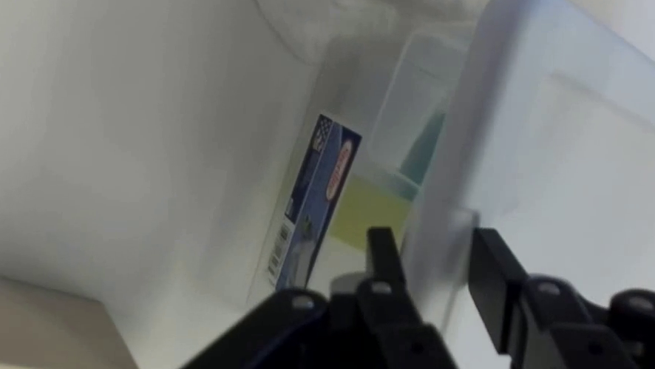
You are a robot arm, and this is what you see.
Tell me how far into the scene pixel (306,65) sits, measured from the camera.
about 10.2 in
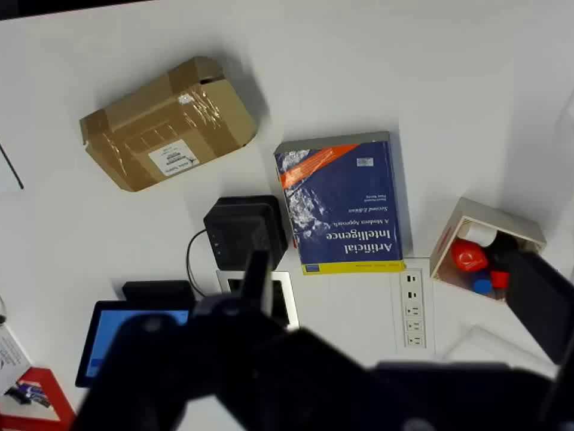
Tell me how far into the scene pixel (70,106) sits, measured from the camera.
about 31.4 in
